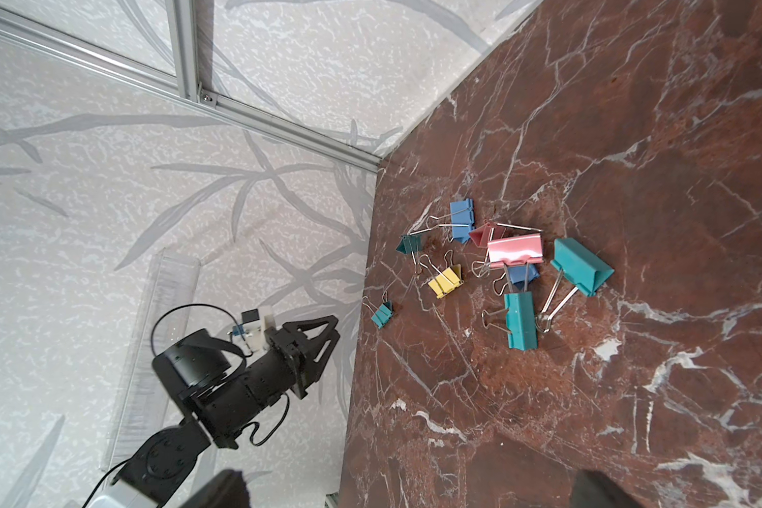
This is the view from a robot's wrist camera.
TCP to the pink clip at (512,250) along tool axis - 10 in.
L/R of the pink clip at (512,250) w.r.t. gripper - Right.
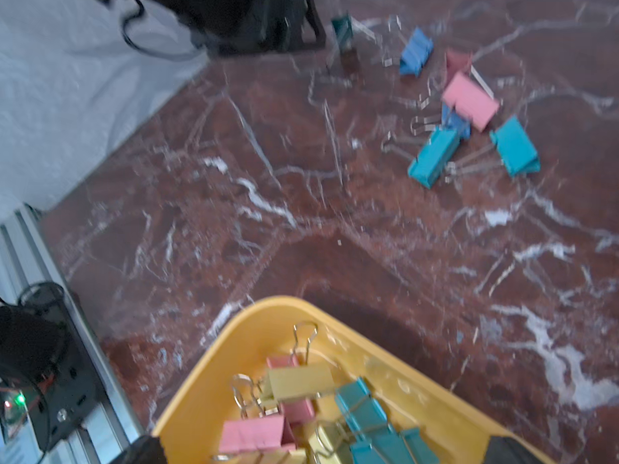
TCP to the pink clip at (466,98) along tool axis - 12 in.
L/R of the teal clip at (425,169) w.r.t. gripper - Right.
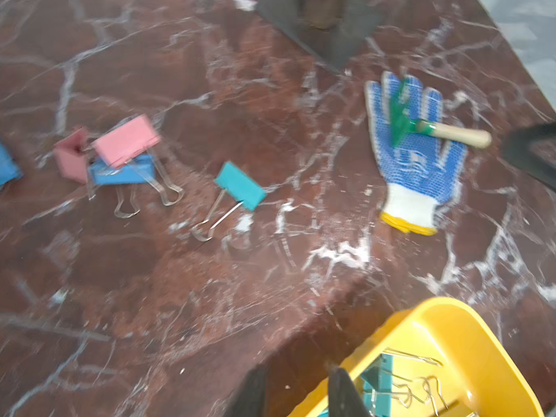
TCP to the shallow yellow plastic storage box at (440,330) along tool axis - 6 in.
L/R of the shallow yellow plastic storage box at (440,330) w.r.t. gripper - Right.
